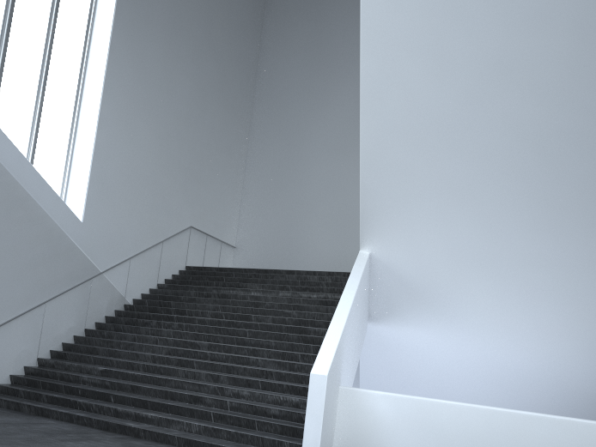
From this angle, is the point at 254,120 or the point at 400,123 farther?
the point at 254,120

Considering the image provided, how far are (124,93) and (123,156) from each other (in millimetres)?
1427

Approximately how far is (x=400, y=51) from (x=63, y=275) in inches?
319

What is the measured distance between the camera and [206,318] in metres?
15.7

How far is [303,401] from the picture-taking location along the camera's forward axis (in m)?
11.2

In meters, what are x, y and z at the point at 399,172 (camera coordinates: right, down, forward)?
(1.77, -0.90, 13.43)

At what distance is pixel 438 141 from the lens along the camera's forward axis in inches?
490

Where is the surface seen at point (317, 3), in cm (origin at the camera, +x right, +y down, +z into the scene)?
(60, -693, 2427)

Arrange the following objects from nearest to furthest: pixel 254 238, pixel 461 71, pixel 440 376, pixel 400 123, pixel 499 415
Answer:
pixel 499 415
pixel 461 71
pixel 400 123
pixel 440 376
pixel 254 238

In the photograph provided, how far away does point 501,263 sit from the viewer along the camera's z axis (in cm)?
1335

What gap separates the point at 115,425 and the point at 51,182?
21.2ft

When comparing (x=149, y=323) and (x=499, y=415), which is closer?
(x=499, y=415)

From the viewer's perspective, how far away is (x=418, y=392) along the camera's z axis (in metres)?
17.7

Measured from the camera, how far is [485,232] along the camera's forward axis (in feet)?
43.0

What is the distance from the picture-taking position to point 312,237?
22523 mm

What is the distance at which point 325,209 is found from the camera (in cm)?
2248

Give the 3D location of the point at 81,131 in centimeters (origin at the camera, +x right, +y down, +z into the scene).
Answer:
(-465, -197, 1626)

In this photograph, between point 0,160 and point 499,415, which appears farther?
point 0,160

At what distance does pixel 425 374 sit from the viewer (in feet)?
55.9

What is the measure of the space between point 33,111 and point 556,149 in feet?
32.2

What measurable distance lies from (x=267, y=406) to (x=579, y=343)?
5866mm

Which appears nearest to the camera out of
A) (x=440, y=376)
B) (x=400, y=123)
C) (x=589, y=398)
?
(x=400, y=123)

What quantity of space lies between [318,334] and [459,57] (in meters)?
5.75
